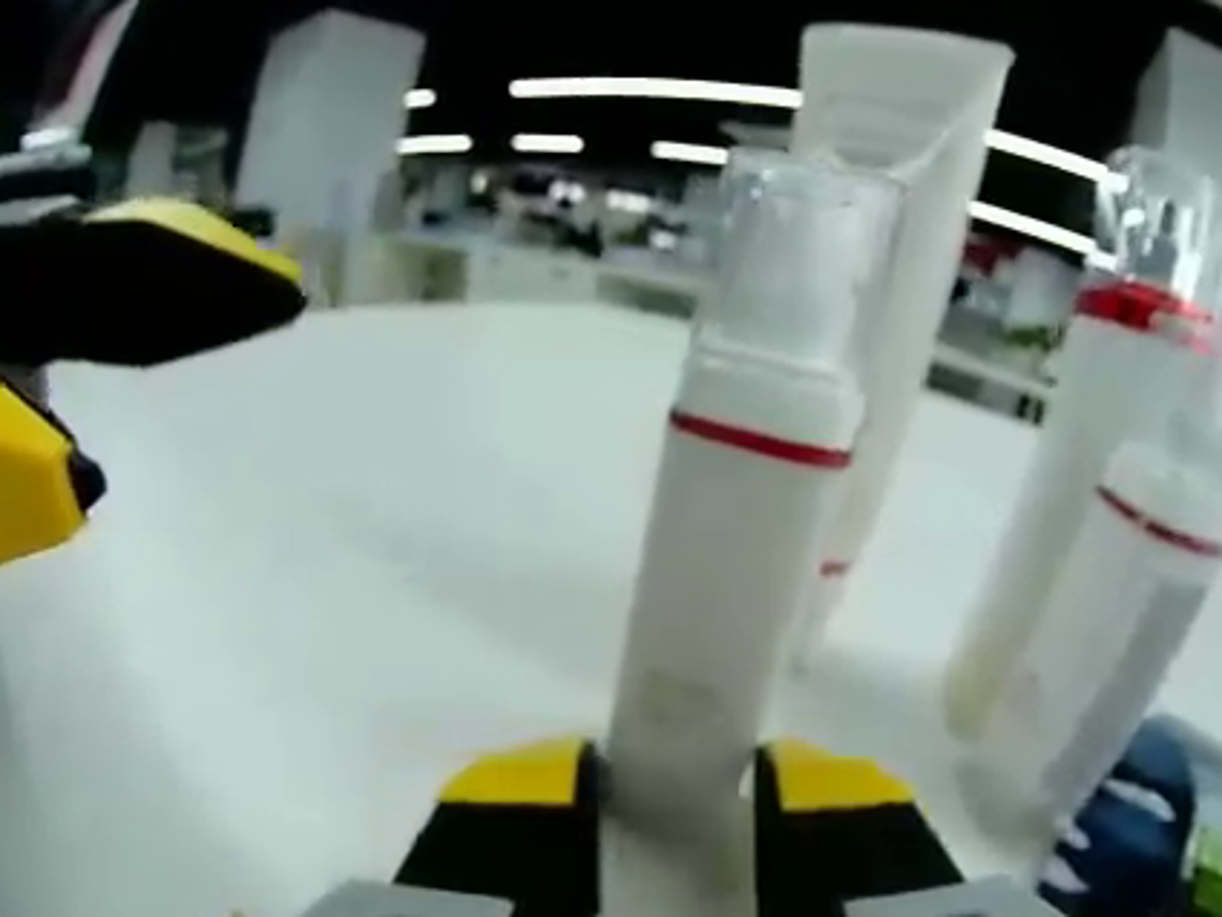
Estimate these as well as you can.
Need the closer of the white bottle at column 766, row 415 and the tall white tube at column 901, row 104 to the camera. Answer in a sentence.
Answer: The white bottle is closer to the camera.
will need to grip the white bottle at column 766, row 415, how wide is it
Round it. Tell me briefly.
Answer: Close to 3 centimeters.
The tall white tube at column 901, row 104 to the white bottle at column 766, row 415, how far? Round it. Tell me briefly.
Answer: 11 centimeters or so.
